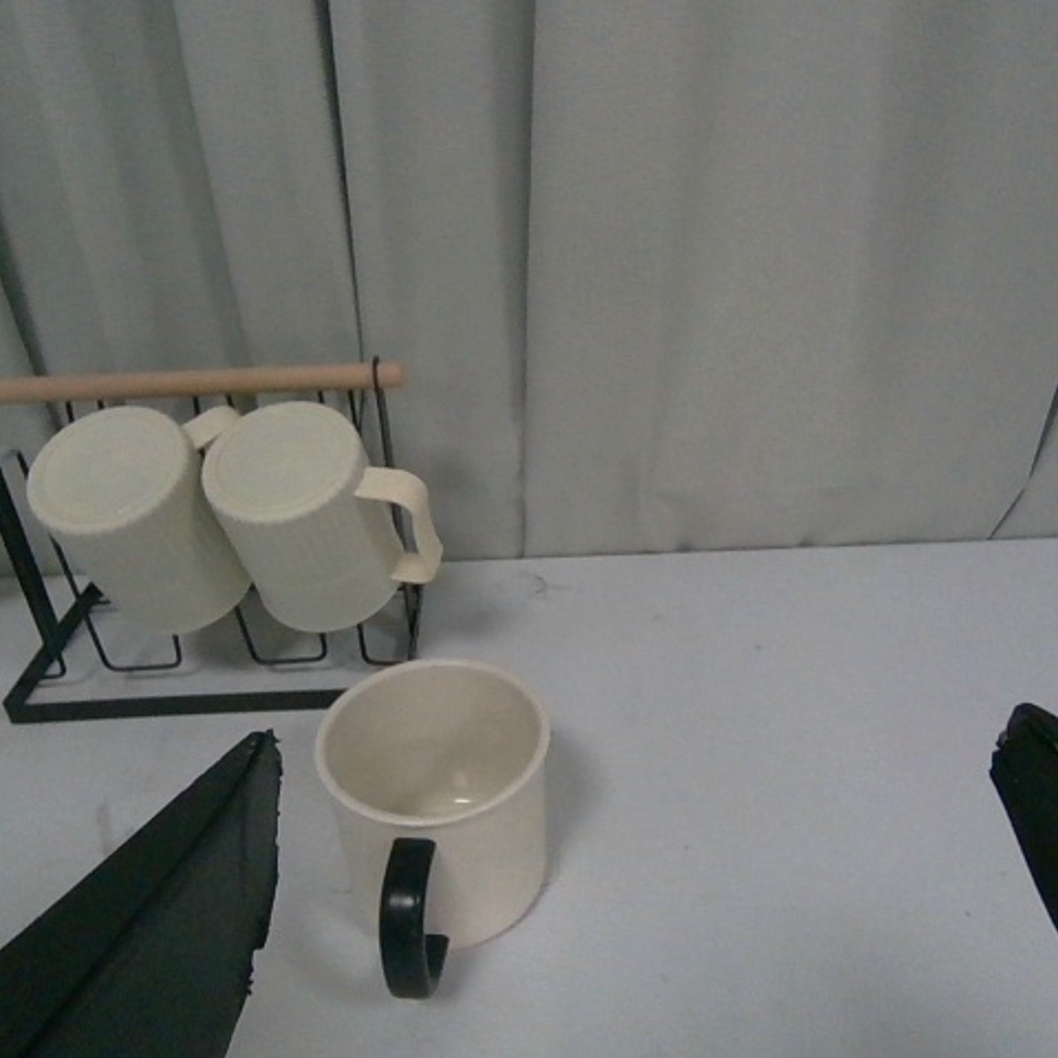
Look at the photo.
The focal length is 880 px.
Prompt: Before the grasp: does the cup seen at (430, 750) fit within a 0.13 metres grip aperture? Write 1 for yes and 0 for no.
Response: 1

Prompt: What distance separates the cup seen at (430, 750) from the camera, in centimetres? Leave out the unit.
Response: 41.8

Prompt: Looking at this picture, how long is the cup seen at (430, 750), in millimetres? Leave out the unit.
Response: 119

